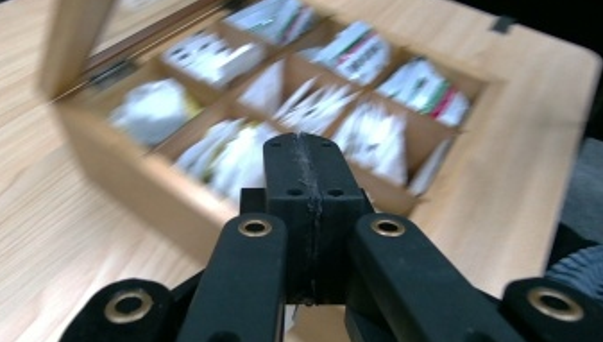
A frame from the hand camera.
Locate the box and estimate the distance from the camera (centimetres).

x=133, y=178, 22.3 cm

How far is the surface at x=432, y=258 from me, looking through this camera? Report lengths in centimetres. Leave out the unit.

6.8

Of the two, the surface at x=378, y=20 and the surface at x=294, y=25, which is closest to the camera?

surface at x=294, y=25

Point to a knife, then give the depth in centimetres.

no knife in this image

